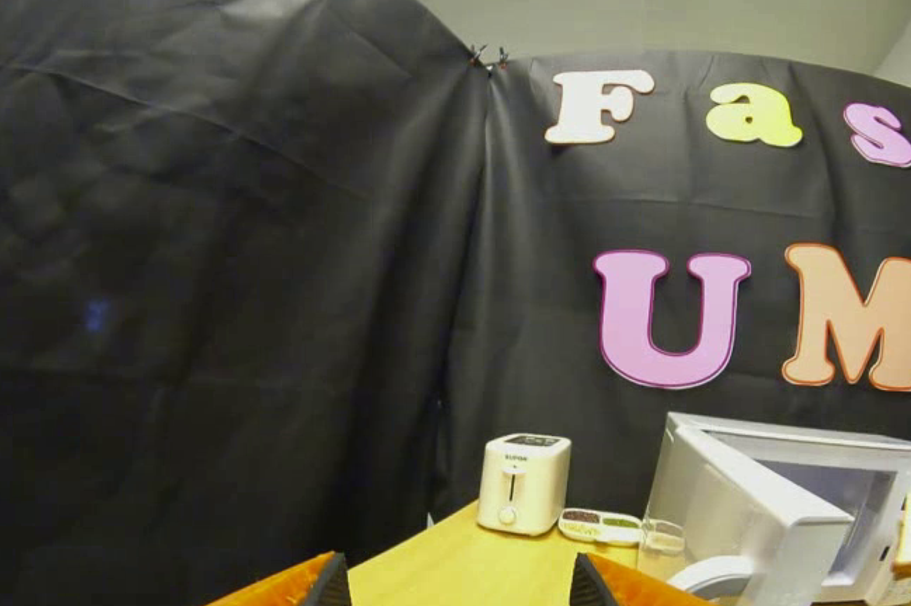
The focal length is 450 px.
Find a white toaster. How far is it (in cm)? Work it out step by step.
Pixel: (527, 458)
Edge pixels: (482, 478), (565, 488)
Apparent size = √((565 - 482)² + (488 - 478)²) = 84 px
True size ≈ 13.2 cm
Depth = focal length · true size / apparent size = 450 · 13.2 / 84 = 70.7 cm
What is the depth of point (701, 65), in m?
0.81
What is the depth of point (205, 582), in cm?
46.8
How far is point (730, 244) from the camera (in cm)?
73.9
